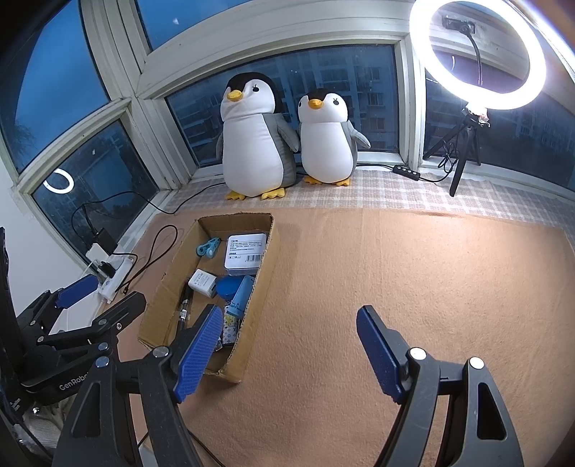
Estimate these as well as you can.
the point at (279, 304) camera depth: 33 cm
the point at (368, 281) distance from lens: 32 cm
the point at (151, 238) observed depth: 53 cm
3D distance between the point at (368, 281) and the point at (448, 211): 25 cm
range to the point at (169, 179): 65 cm
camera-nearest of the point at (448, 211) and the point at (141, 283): The point at (448, 211)
